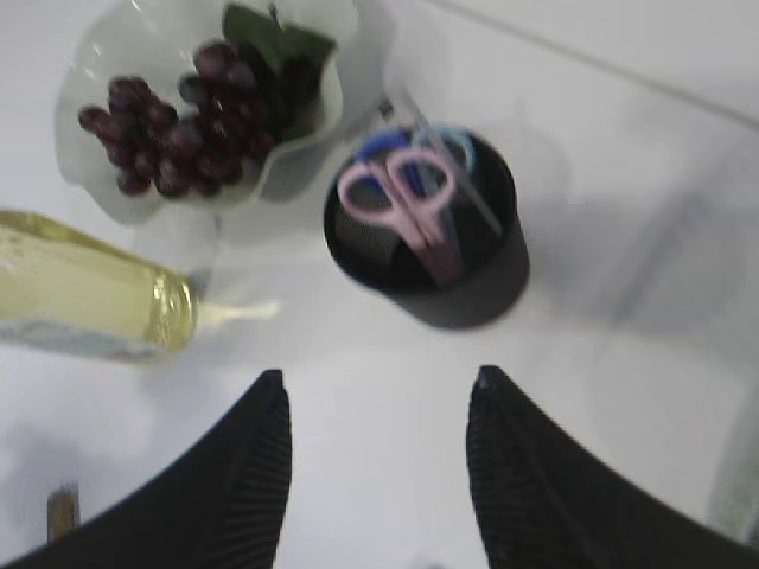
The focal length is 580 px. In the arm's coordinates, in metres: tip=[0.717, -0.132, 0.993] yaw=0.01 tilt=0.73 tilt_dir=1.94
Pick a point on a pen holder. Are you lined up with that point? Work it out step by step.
Pen holder: pixel (472, 299)
Spot straight below the gripper: (484, 400)
Error right in the image ≈ 0.002 m
Error up in the image ≈ 0.044 m
Image right, in the arm's axes = (cos(yaw), sin(yaw)) = (cos(0.01), sin(0.01)) = (1.000, 0.010)
Image up, in the arm's axes = (-sin(yaw), cos(yaw)) = (-0.010, 1.000)
Move = error right · image right + error up · image up = 0.002 · (1.000, 0.010) + 0.044 · (-0.010, 1.000) = (0.002, 0.044) m
Target = tip + move = (0.717, -0.132) + (0.002, 0.044) = (0.719, -0.088) m
Length of the move = √(0.002² + 0.044²) = 0.044 m
Lined up (within 0.02 m)? 0.044 ≥ 0.02, so no
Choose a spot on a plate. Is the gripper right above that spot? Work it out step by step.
Plate: pixel (101, 71)
Spot straight below the gripper: (484, 400)
Error right in the image ≈ -0.266 m
Error up in the image ≈ 0.240 m
Image right, in the arm's axes = (cos(yaw), sin(yaw)) = (cos(0.01), sin(0.01)) = (1.000, 0.010)
Image up, in the arm's axes = (-sin(yaw), cos(yaw)) = (-0.010, 1.000)
Move = error right · image right + error up · image up = -0.266 · (1.000, 0.010) + 0.240 · (-0.010, 1.000) = (-0.268, 0.237) m
Target = tip + move = (0.717, -0.132) + (-0.268, 0.237) = (0.449, 0.105) m
Length of the move = √((-0.268)² + 0.237²) = 0.358 m
Lined up (within 0.02 m)? 0.358 ≥ 0.02, so no
